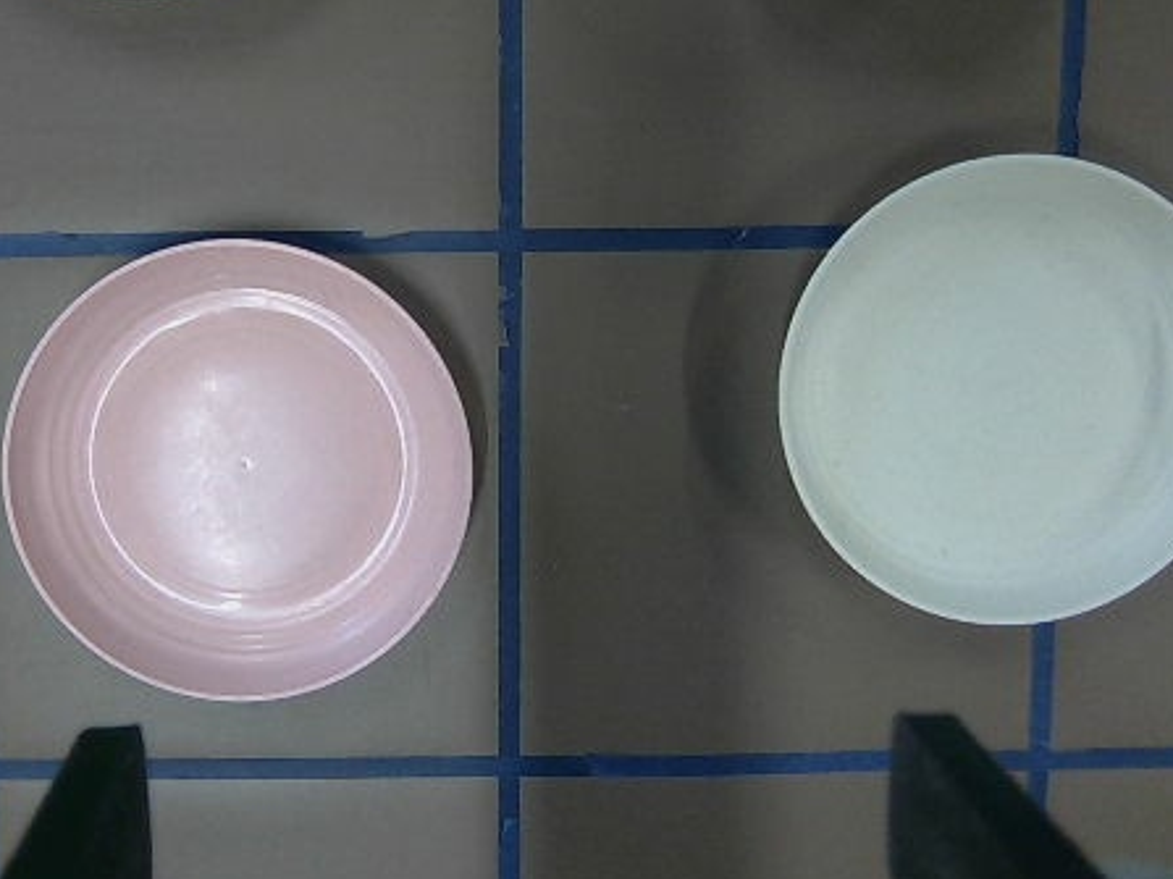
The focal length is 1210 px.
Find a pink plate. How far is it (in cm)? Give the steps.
Pixel: (237, 452)
Edges: (3, 469), (471, 469)
Size in pixels = 471 - 3 = 468 px
Actual size: about 20.6 cm
Depth = focal length * actual size / size in pixels = 1210 * 20.6 / 468 = 53.3 cm
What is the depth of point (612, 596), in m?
0.552
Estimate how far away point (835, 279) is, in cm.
51.7
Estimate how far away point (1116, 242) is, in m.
0.516
